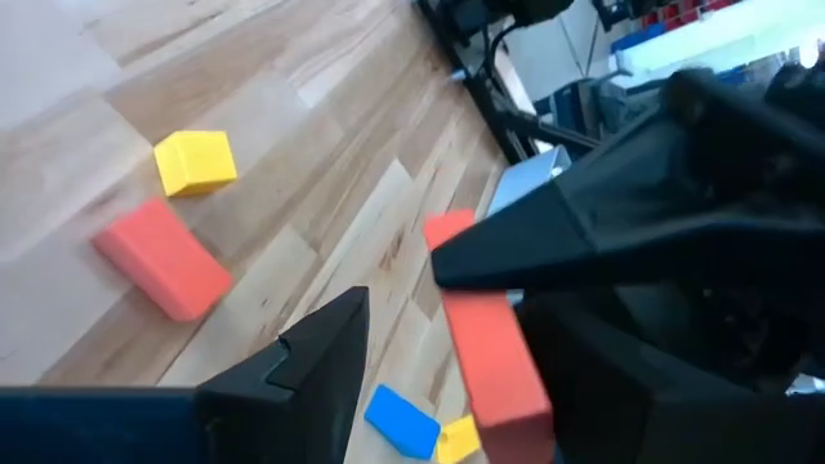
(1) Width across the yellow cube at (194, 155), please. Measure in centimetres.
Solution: 4.1 cm wide.
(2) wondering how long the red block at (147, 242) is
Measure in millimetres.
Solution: around 61 mm
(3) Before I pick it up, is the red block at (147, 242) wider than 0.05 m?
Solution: No
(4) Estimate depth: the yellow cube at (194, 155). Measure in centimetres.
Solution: Estimated at 23.2 cm.
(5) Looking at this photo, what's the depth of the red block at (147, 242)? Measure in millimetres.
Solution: 206 mm.
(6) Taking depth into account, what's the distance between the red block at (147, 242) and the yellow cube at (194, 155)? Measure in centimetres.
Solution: It's about 5.6 cm.
